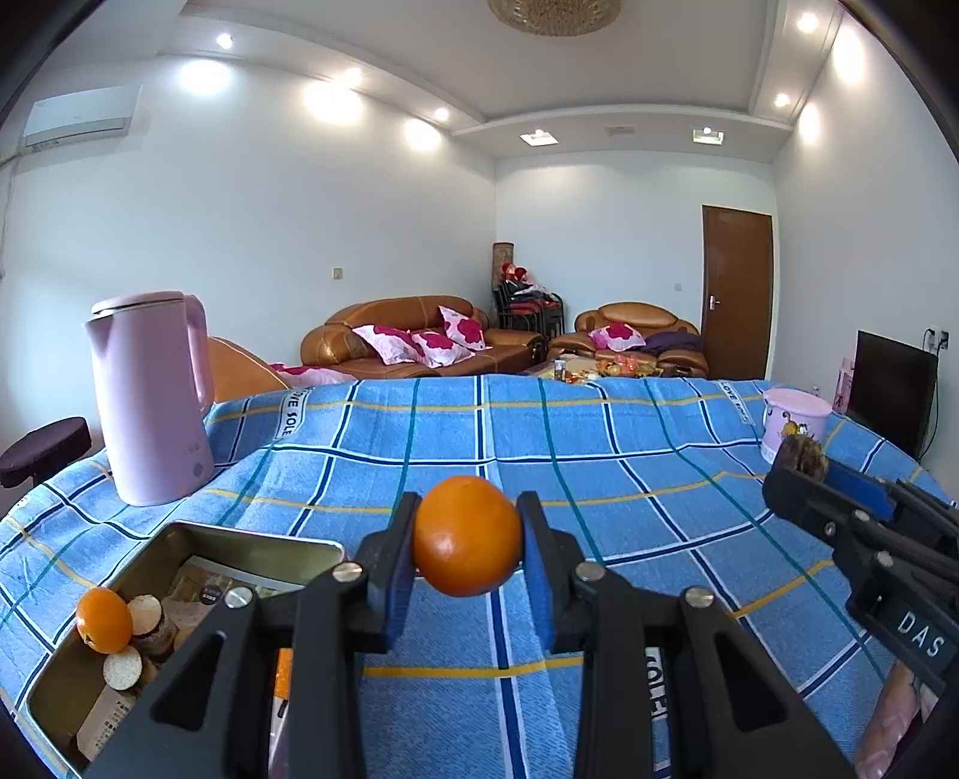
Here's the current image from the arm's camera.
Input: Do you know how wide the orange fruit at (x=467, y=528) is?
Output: 3.0 cm.
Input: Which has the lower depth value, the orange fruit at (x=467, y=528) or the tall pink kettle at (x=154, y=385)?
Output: The orange fruit.
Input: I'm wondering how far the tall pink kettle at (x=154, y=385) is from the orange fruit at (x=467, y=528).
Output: 35.4 cm.
